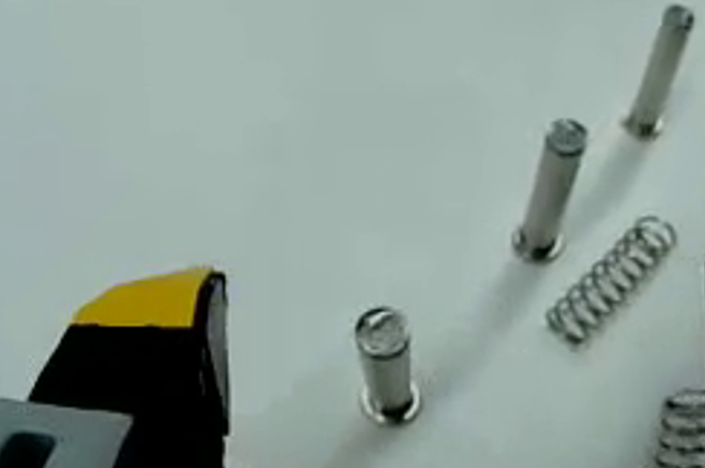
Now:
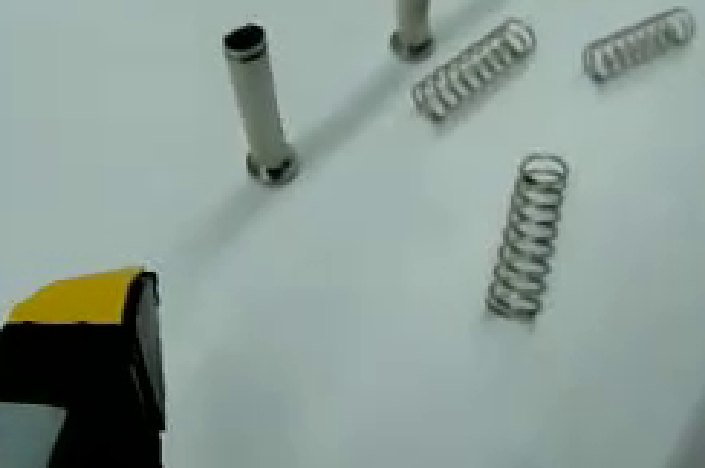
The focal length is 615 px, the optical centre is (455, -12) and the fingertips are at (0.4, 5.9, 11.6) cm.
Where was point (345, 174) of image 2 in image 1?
[475, 410]
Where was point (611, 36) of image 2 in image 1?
out of view
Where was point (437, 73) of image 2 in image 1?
[573, 292]
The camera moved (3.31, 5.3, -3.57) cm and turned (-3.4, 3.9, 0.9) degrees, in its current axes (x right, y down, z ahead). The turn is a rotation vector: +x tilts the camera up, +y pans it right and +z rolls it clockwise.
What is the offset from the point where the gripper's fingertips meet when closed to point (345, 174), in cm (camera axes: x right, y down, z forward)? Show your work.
Same point in image 1: (475, 410)
Lens distortion: too large to triangulate
Estimated depth ≈ 19.3 cm
Right of the camera ≈ -3.6 cm
Down from the camera ≈ 6.1 cm
From the fingertips = (right, down, depth) - fingertips = (-3.6, 6.1, 19.3) - (0.4, 5.9, 11.6) = (-4.0, 0.2, 7.7) cm
Between the fingers? no
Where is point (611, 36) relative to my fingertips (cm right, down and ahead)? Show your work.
Same point in image 1: out of view, so can't triangulate
Estimated depth ≈ 24.3 cm
Right of the camera = (x - centre x) × depth / focal length = (611 - 455) × 24.3 / 615 = 6.2 cm
Down from the camera = (y - centre y) × depth / focal length = (36 - (-12)) × 24.3 / 615 = 1.9 cm
From the fingertips = (right, down, depth) - fingertips = (6.2, 1.9, 24.3) - (0.4, 5.9, 11.6) = (5.8, -4.0, 12.7) cm
Between the fingers? no
